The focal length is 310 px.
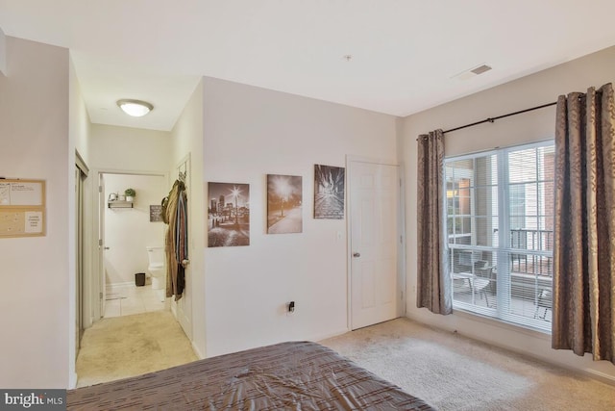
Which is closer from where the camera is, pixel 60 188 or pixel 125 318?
pixel 60 188

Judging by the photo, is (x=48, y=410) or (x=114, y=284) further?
(x=114, y=284)

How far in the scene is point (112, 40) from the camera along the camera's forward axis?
7.59 feet

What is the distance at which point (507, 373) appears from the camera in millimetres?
2678

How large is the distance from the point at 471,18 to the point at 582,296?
231 centimetres

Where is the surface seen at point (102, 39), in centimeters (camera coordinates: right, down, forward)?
(-150, -121, 230)

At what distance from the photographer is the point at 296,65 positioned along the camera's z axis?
275 cm

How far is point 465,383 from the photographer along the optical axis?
2.55 metres

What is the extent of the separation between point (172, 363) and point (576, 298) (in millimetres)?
3566

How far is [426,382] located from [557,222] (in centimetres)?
175

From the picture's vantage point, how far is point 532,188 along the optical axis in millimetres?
3025

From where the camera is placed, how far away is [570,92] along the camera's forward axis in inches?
106

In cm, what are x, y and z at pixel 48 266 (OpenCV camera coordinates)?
(-190, 44, 229)

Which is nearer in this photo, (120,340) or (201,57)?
(201,57)

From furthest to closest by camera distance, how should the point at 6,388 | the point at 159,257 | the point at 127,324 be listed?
the point at 159,257, the point at 127,324, the point at 6,388

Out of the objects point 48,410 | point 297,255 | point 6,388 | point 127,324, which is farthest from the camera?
point 127,324

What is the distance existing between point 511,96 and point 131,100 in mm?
3986

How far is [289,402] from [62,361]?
204 centimetres

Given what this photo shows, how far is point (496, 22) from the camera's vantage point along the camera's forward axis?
2141mm

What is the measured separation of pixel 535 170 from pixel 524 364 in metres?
1.79

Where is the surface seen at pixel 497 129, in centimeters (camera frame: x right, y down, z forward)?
(199, -79, 328)

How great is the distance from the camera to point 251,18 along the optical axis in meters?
2.07

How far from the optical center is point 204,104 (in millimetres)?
2891
